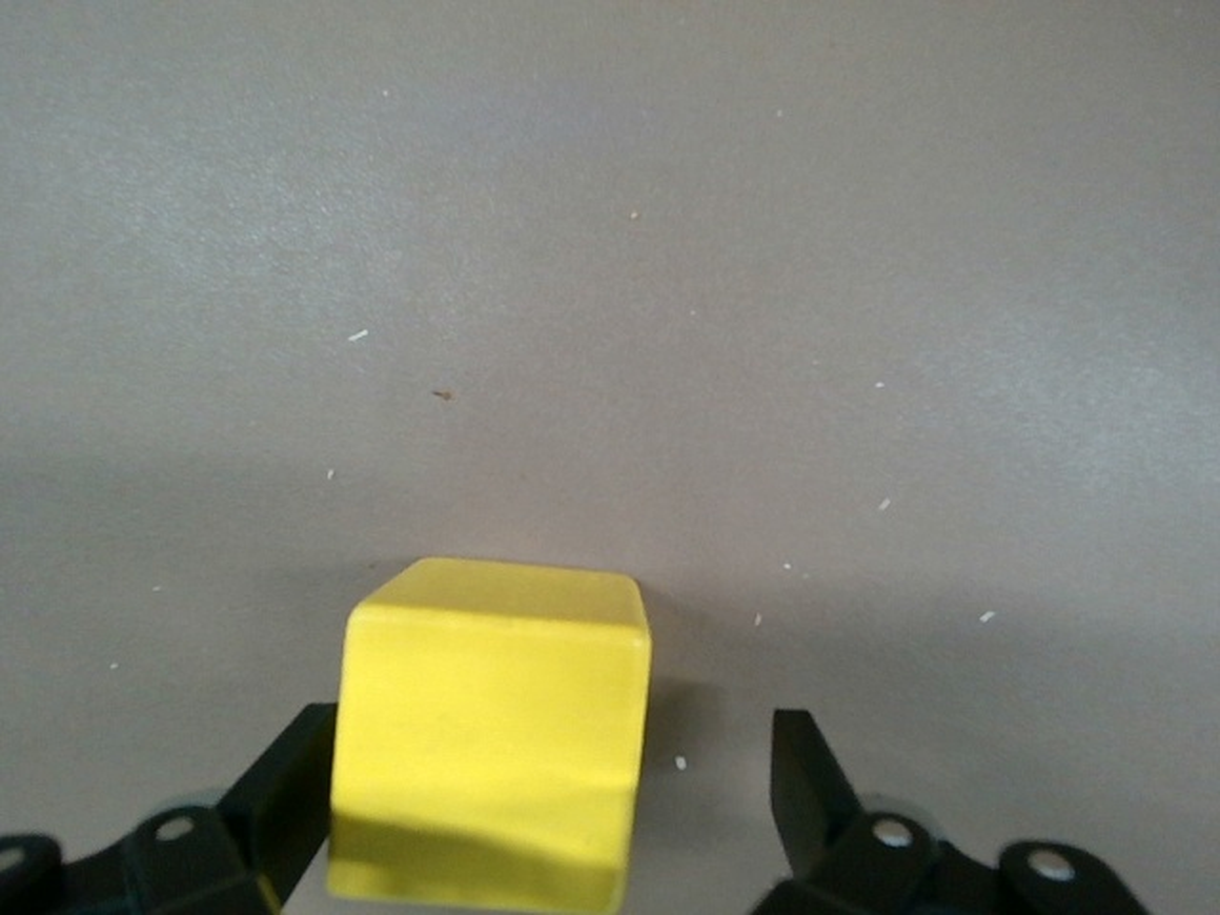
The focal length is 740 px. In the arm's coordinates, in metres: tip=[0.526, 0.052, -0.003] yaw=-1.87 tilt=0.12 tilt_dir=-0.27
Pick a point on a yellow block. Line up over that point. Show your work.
Yellow block: at (492, 694)
Going straight down, the gripper lands at: (566, 729)
Gap right in the picture ≈ -0.009 m
Gap up in the picture ≈ 0.022 m
Picture right, in the arm's axes = (cos(yaw), sin(yaw)) = (cos(-1.87), sin(-1.87)) = (-0.295, -0.956)
Picture up, in the arm's axes = (-sin(yaw), cos(yaw)) = (0.956, -0.295)
Move = gap right × picture right + gap up × picture up = -0.009 × (-0.295, -0.956) + 0.022 × (0.956, -0.295) = (0.024, 0.002) m
Goal = tip + move = (0.526, 0.052) + (0.024, 0.002) = (0.550, 0.054) m
Length of the move = √(0.024² + 0.002²) = 0.024 m
Lined up before the move (within 0.02 m)? 0.024 ≥ 0.02, so no
